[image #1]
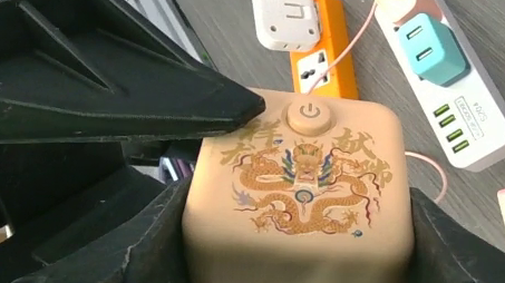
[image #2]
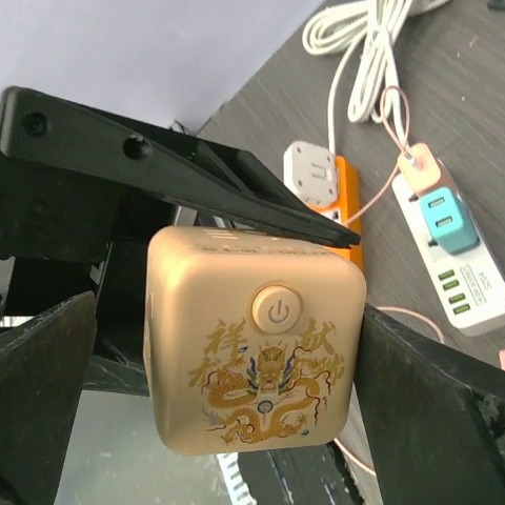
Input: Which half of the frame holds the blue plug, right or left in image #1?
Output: Right.
